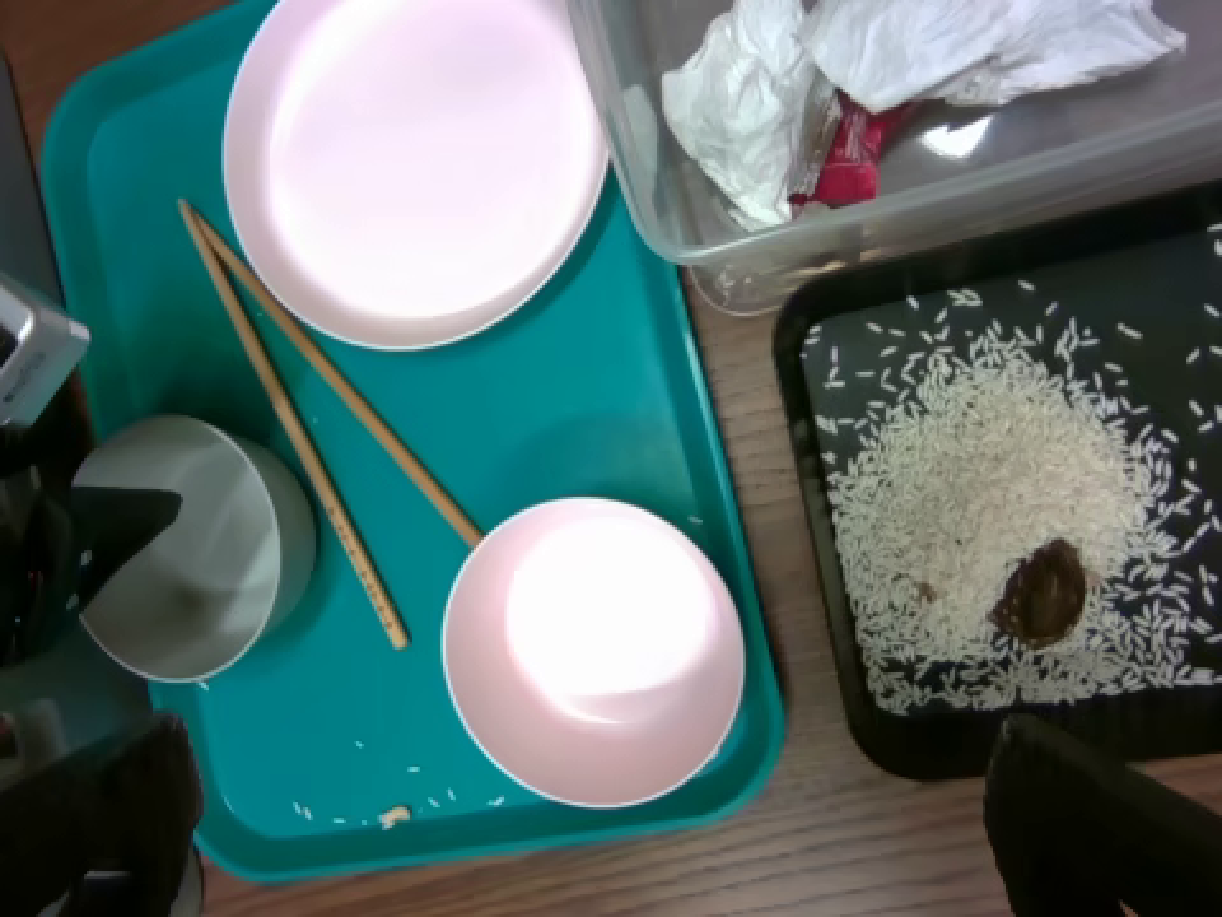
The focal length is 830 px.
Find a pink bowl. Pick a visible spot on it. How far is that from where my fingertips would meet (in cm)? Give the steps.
Where the fingertips would meet: at (587, 758), depth ≈ 9.5 cm
Pink bowl: at (591, 627), depth ≈ 35.3 cm
Forward = object depth − fingertip depth = 35.3 − 9.5 = 25.8 cm
Right of the fingertips ≈ 0.2 cm
Down from the fingertips ≈ 3.9 cm
Distance = √(forward² + right² + down²) = √(25.8² + 0.2² + 3.9²) = 26.1 cm
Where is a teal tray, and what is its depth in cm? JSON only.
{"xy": [548, 411], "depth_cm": 36.6}
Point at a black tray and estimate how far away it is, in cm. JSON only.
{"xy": [1123, 263], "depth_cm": 30.5}
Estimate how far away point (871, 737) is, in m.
0.333
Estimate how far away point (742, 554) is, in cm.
33.4
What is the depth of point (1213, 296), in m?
0.298
